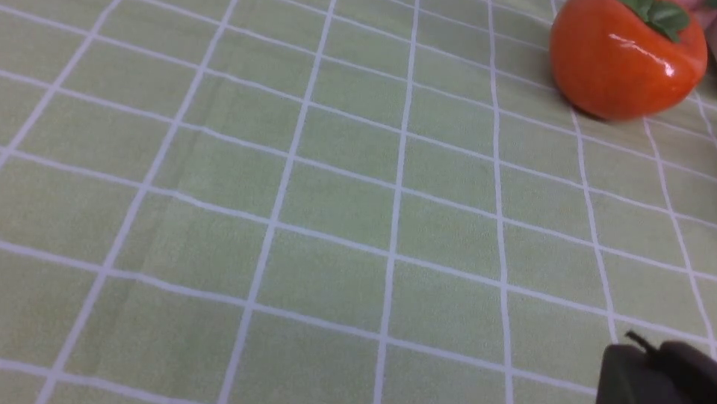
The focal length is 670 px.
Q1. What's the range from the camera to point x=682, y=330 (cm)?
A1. It's about 28.1 centimeters away.

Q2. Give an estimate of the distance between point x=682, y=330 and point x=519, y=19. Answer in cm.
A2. They're about 23.2 centimeters apart.

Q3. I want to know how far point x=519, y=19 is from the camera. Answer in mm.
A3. Estimated at 433 millimeters.

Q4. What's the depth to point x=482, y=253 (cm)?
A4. 27.6 centimeters, roughly.

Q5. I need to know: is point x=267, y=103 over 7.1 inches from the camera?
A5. yes

